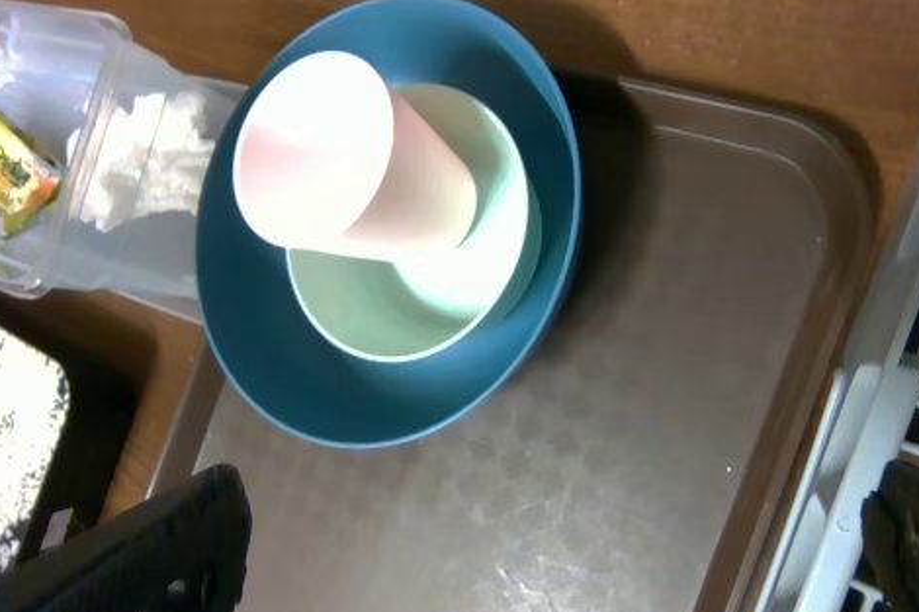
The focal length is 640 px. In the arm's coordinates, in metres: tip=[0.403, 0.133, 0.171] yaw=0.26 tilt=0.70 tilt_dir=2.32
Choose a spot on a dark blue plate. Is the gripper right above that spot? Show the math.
Dark blue plate: pixel (350, 403)
Going straight down, the gripper lands at: (708, 445)
Gap right in the image ~ -0.158 m
Gap up in the image ~ 0.015 m
Image right, in the arm's axes = (cos(yaw), sin(yaw)) = (cos(0.26), sin(0.26)) = (0.966, 0.257)
Image up, in the arm's axes = (-sin(yaw), cos(yaw)) = (-0.257, 0.966)
Move = gap right * image right + gap up * image up = -0.158 * (0.966, 0.257) + 0.015 * (-0.257, 0.966) = (-0.156, -0.026) m
New position = tip + move = (0.403, 0.133) + (-0.156, -0.026) = (0.247, 0.107) m
Length of the move = sqrt((-0.156)**2 + (-0.026)**2) = 0.158 m
Lined up (within 0.02 m)? 0.158 >= 0.02, so no
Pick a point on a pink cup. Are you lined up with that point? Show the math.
Pink cup: pixel (350, 180)
Going straight down, the gripper lands at: (708, 445)
Gap right in the image ~ -0.110 m
Gap up in the image ~ 0.095 m
Image right, in the arm's axes = (cos(yaw), sin(yaw)) = (cos(0.26), sin(0.26)) = (0.966, 0.257)
Image up, in the arm's axes = (-sin(yaw), cos(yaw)) = (-0.257, 0.966)
Move = gap right * image right + gap up * image up = -0.110 * (0.966, 0.257) + 0.095 * (-0.257, 0.966) = (-0.131, 0.064) m
New position = tip + move = (0.403, 0.133) + (-0.131, 0.064) = (0.272, 0.197) m
Length of the move = sqrt((-0.131)**2 + 0.064**2) = 0.146 m
Lined up (within 0.02 m)? 0.146 >= 0.02, so no
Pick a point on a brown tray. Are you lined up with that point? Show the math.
Brown tray: pixel (564, 523)
Going straight down, the gripper lands at: (708, 445)
Gap right in the image ~ -0.062 m
Gap up in the image ~ -0.034 m
Image right, in the arm's axes = (cos(yaw), sin(yaw)) = (cos(0.26), sin(0.26)) = (0.966, 0.257)
Image up, in the arm's axes = (-sin(yaw), cos(yaw)) = (-0.257, 0.966)
Move = gap right * image right + gap up * image up = -0.062 * (0.966, 0.257) + (-0.034) * (-0.257, 0.966) = (-0.051, -0.049) m
New position = tip + move = (0.403, 0.133) + (-0.051, -0.049) = (0.352, 0.084) m
Length of the move = sqrt((-0.051)**2 + (-0.049)**2) = 0.071 m
Lined up (within 0.02 m)? 0.071 >= 0.02, so no
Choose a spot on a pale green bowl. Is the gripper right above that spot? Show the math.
Pale green bowl: pixel (393, 311)
Going straight down, the gripper lands at: (708, 445)
Gap right in the image ~ -0.142 m
Gap up in the image ~ 0.058 m
Image right, in the arm's axes = (cos(yaw), sin(yaw)) = (cos(0.26), sin(0.26)) = (0.966, 0.257)
Image up, in the arm's axes = (-sin(yaw), cos(yaw)) = (-0.257, 0.966)
Move = gap right * image right + gap up * image up = -0.142 * (0.966, 0.257) + 0.058 * (-0.257, 0.966) = (-0.152, 0.020) m
New position = tip + move = (0.403, 0.133) + (-0.152, 0.020) = (0.251, 0.153) m
Length of the move = sqrt((-0.152)**2 + 0.020**2) = 0.153 m
Lined up (within 0.02 m)? 0.153 >= 0.02, so no
